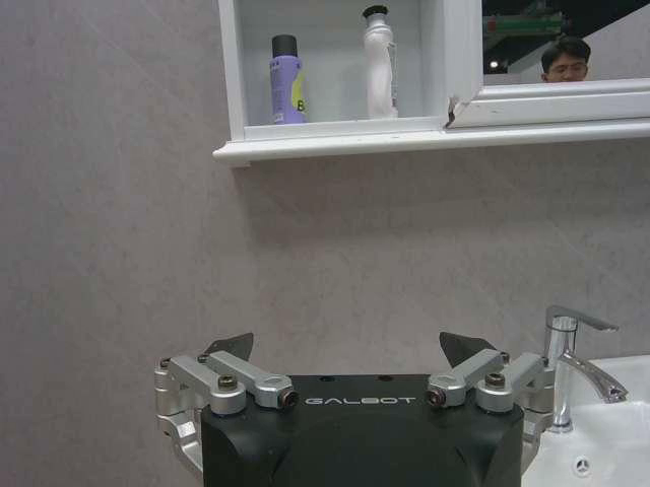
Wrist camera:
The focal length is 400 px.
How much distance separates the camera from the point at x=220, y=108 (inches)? roughly 23.0 inches
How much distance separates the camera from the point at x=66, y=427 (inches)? roughly 24.9 inches
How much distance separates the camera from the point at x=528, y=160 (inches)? roughly 24.5 inches
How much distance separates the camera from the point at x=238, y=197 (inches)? roughly 23.7 inches
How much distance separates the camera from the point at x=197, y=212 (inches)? roughly 23.6 inches
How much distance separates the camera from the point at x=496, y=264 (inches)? roughly 25.3 inches
